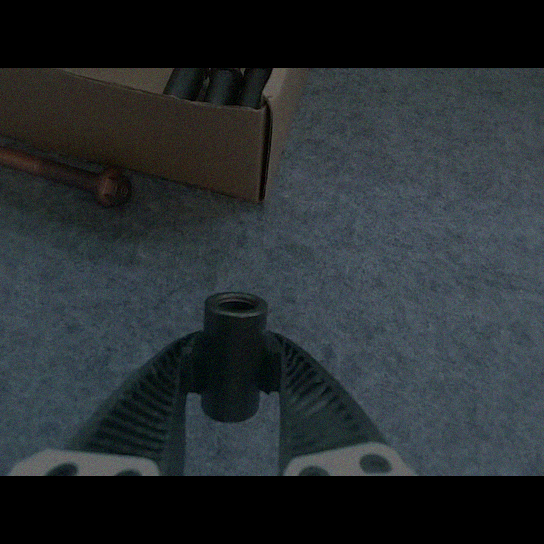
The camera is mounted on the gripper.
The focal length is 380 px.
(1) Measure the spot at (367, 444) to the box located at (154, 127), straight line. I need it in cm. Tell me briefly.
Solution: Roughly 15.0cm in a straight line.
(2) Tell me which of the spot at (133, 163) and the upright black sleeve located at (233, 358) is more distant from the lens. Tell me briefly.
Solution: The spot at (133, 163) lies farther out.
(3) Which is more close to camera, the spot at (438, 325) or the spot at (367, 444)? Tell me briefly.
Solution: Should be the spot at (367, 444).
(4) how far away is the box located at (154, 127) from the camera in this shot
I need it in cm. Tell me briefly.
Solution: It's about 16.6cm away.
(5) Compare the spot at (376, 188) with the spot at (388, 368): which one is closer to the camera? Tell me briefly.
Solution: the spot at (388, 368)
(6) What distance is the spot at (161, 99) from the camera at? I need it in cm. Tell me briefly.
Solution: Approximately 15.0cm.
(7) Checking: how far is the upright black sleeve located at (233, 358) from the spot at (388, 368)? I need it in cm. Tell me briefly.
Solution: Roughly 9.1cm.
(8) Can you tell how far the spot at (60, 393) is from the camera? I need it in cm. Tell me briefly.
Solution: Close to 15.8cm.
